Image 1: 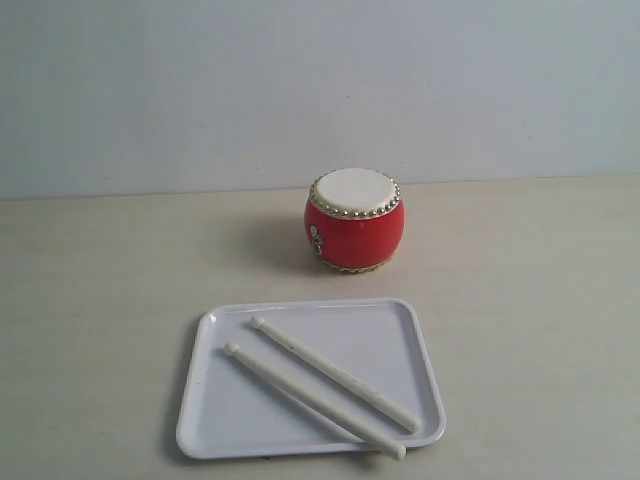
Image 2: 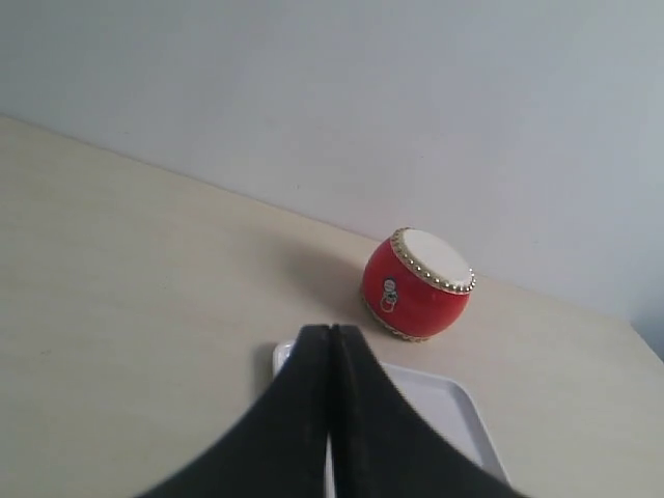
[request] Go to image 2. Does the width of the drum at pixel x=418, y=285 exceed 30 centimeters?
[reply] No
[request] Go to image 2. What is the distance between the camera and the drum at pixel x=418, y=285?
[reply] ~60.5 centimeters
